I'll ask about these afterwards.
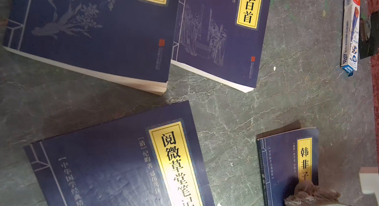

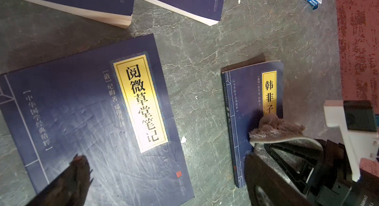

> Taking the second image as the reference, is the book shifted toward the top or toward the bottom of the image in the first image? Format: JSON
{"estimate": "toward the bottom"}
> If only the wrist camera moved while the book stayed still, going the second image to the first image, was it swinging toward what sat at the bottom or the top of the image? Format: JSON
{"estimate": "the top"}
